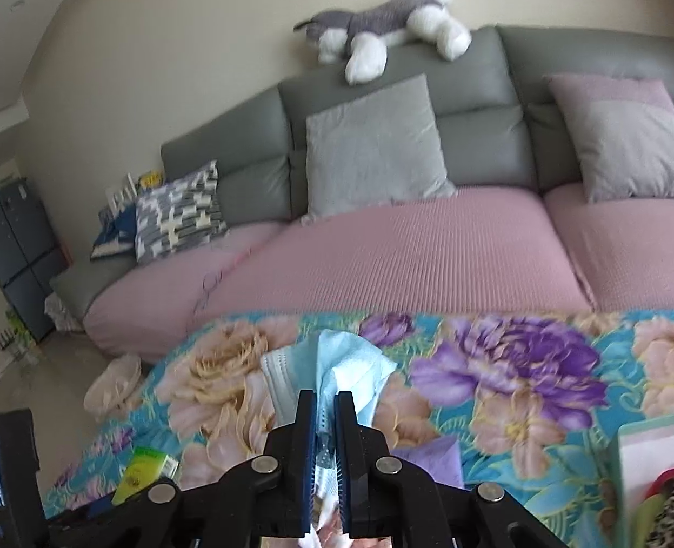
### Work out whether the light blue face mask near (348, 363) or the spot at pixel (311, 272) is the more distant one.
spot at pixel (311, 272)

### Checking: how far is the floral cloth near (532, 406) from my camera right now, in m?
0.239

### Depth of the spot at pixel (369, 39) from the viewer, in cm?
88.3

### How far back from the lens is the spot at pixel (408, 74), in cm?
84.8

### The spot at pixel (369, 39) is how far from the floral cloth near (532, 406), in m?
1.092

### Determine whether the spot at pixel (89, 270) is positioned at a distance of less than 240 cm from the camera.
yes

